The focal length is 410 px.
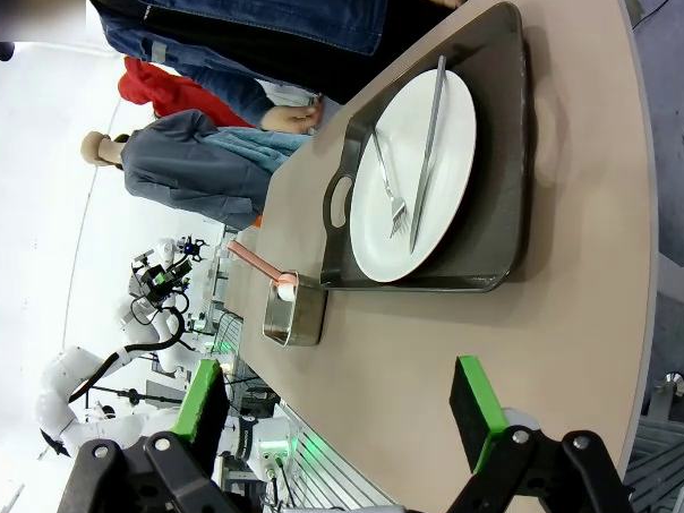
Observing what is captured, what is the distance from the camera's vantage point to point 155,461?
94 millimetres

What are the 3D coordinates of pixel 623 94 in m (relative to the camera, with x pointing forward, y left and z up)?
(0.234, -0.205, 0.119)

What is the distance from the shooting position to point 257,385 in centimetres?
209.5

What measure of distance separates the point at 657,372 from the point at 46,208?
17.353ft

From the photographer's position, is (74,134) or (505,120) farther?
(74,134)

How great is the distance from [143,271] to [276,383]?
1.860ft

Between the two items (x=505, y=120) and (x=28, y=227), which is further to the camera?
(x=28, y=227)

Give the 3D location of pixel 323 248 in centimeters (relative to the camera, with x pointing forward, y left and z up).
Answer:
(73.4, 3.3, 1.4)

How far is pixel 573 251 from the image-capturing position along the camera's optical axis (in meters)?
0.263

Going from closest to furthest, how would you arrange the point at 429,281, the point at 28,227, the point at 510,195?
1. the point at 510,195
2. the point at 429,281
3. the point at 28,227

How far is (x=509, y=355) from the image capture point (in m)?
0.300

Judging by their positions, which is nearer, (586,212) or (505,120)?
(586,212)

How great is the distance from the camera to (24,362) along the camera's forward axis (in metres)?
3.691

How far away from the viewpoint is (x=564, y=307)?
0.261m

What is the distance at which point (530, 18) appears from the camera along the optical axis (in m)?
0.336

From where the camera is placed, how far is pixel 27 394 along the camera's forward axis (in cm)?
367.5

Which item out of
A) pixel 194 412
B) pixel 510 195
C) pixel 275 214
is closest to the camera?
pixel 194 412

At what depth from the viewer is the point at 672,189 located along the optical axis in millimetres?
913

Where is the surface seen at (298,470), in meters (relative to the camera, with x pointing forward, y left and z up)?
(0.987, 0.117, -0.568)

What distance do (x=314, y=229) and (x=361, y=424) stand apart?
16.56 inches

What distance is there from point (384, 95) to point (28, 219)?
488.8 centimetres

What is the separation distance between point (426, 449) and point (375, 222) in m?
0.285

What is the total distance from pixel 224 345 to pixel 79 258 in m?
2.727
